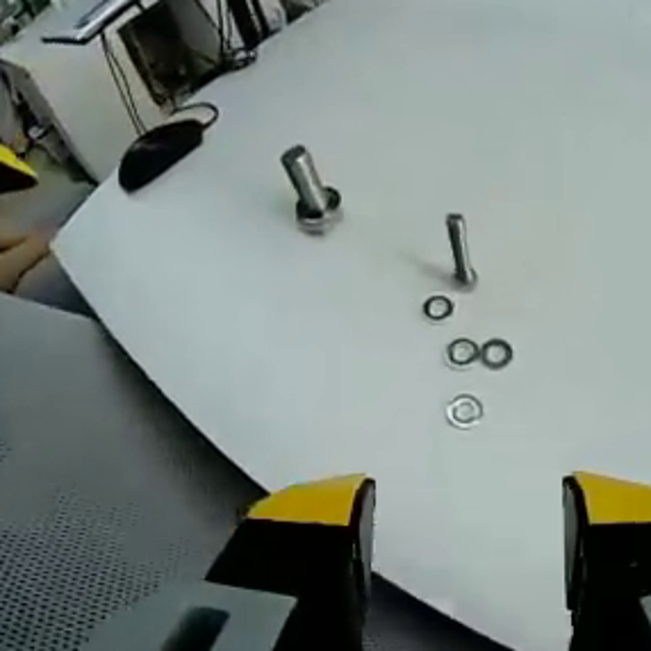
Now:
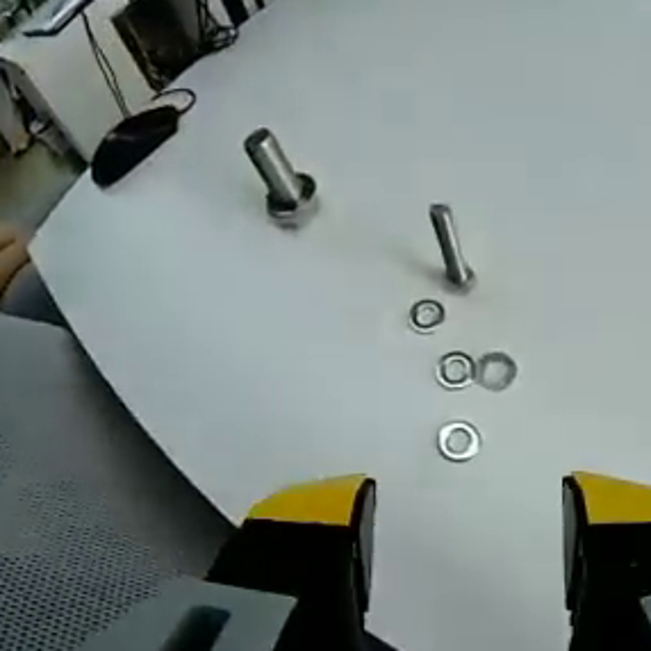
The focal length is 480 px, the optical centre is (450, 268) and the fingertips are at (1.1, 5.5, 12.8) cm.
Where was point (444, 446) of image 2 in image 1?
[451, 416]
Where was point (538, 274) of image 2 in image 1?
[532, 275]
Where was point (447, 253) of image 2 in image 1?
[457, 257]
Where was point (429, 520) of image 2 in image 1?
[435, 479]
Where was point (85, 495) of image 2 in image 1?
[110, 468]
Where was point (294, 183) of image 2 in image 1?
[322, 195]
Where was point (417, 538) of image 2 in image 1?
[425, 494]
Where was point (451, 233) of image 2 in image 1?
[462, 239]
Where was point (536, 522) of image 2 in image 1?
[534, 484]
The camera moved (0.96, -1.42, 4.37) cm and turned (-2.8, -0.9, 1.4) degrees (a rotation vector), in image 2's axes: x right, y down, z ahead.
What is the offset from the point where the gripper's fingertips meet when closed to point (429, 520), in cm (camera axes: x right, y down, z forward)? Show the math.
Match in image 1: (435, 479)
Lens distortion: too large to triangulate
Depth by eye ≈ 19.3 cm
Right of the camera ≈ -0.9 cm
Down from the camera ≈ 11.2 cm
Offset = (right, down, depth) - fingertips = (-0.9, 11.2, 19.3) - (1.1, 5.5, 12.8) = (-2.0, 5.7, 6.5) cm
Between the fingers? no
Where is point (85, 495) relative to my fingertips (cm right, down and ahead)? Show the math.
Match in image 1: (110, 468)
Lens distortion: too large to triangulate
Depth by eye ≈ 20.9 cm
Right of the camera ≈ -22.8 cm
Down from the camera ≈ 14.2 cm
Offset = (right, down, depth) - fingertips = (-22.8, 14.2, 20.9) - (1.1, 5.5, 12.8) = (-23.9, 8.7, 8.1) cm
Between the fingers? no
